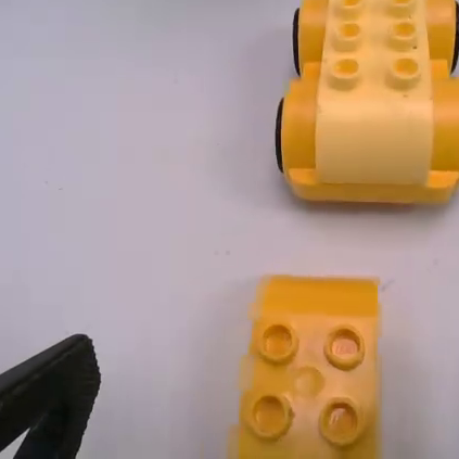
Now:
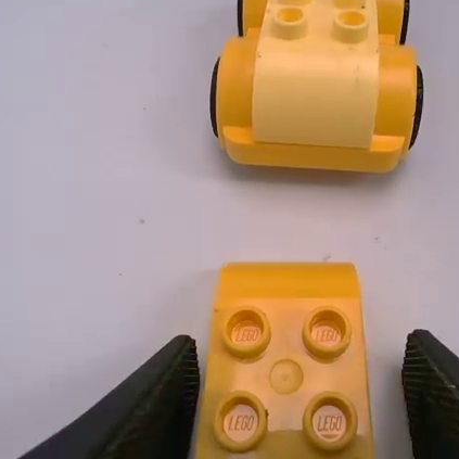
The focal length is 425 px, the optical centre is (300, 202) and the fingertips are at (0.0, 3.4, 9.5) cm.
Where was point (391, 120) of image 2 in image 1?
[446, 156]
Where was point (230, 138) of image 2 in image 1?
[295, 179]
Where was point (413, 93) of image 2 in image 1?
out of view
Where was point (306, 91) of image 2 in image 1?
[364, 139]
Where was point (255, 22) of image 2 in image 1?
[311, 56]
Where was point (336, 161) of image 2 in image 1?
[394, 195]
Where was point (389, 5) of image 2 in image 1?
[440, 27]
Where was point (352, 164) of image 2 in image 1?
[408, 197]
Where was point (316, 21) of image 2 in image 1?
[370, 66]
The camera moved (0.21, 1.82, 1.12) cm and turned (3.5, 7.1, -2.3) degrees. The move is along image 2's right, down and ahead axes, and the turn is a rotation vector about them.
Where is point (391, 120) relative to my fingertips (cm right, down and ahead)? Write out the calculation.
Match in image 1: (446, 156)
Lens distortion: small
With the camera's turn undone = (446, 156) rotated by (-3.5, -7.1, 2.3) degrees = (390, 188)
Shift in y = 188 - 120 = 68 px
Pixels from centre = 188 - 202 = -14 px
Depth = (focal length * move down - pixels from centre * move ahead) / shift = (425 * 1.82 - (-14) * 1.12) / 68 = (773.5 - (-15.68)) / 68 = 789.18 / 68 = 11.6 cm
Right of the camera = (x - centre x) * depth / focal length = (391 - 300) * 11.6 / 425 = 2.5 cm
Down from the camera = (y - centre y) * depth / focal length = (120 - 202) * 11.6 / 425 = -2.2 cm
Offset = (right, down, depth) - fingertips = (2.5, -2.2, 11.6) - (0.0, 3.4, 9.5) = (2.5, -5.6, 2.1) cm
Between the fingers? no
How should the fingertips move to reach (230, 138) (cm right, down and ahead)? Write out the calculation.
Match in image 1: (295, 179)
Lens distortion: small
With the camera's turn undone = (295, 179) rotated by (-3.5, -7.1, 2.3) degrees = (242, 204)
Shift in y = 204 - 138 = 66 px
Pixels from centre = 204 - 202 = 2 px
Depth = (focal length * move down - pixels from centre * move ahead) / shift = (425 * 1.82 - 2 * 1.12) / 66 = (773.5 - 2.24) / 66 = 771.26 / 66 = 11.7 cm
Right of the camera = (x - centre x) * depth / focal length = (230 - 300) * 11.7 / 425 = -1.9 cm
Down from the camera = (y - centre y) * depth / focal length = (138 - 202) * 11.7 / 425 = -1.8 cm
Offset = (right, down, depth) - fingertips = (-1.9, -1.8, 11.7) - (0.0, 3.4, 9.5) = (-1.9, -5.2, 2.2) cm
Between the fingers? no
